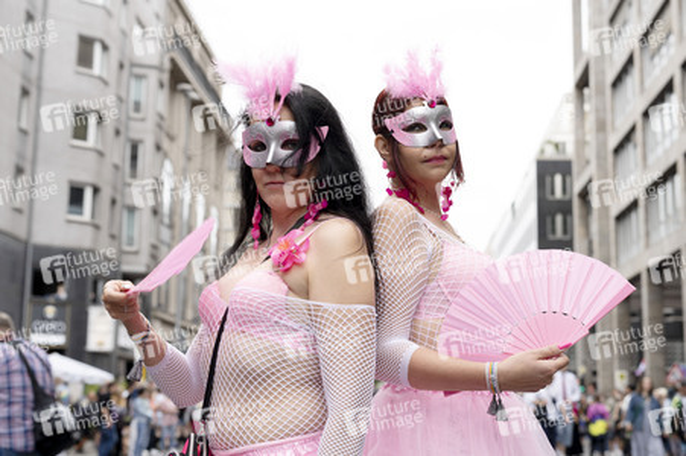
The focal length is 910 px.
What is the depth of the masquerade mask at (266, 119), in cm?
160.0
